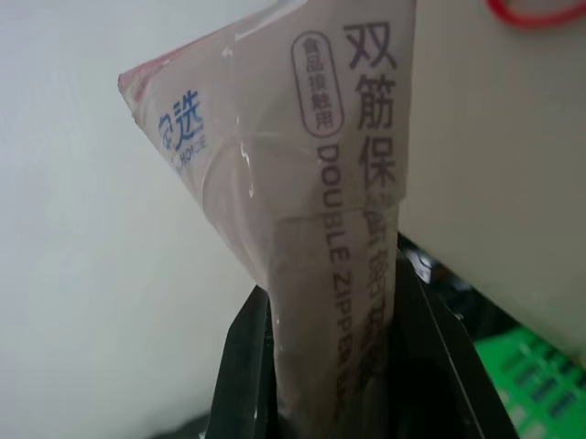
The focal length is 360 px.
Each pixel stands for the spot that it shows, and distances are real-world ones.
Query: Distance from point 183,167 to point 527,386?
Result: 0.268 meters
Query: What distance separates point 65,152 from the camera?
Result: 0.450 meters
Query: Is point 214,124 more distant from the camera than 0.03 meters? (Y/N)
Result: Y
